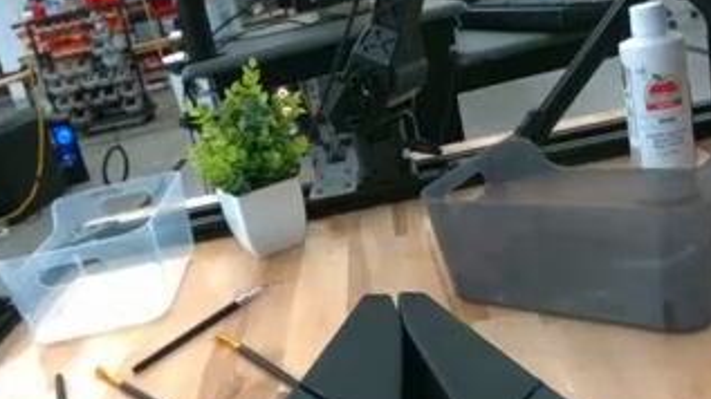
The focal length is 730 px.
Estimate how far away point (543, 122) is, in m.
0.757
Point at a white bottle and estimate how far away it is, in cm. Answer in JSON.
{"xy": [653, 52], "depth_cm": 48.2}
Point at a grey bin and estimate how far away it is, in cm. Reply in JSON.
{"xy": [615, 245], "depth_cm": 43.9}
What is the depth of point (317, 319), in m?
0.552
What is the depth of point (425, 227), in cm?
67.9
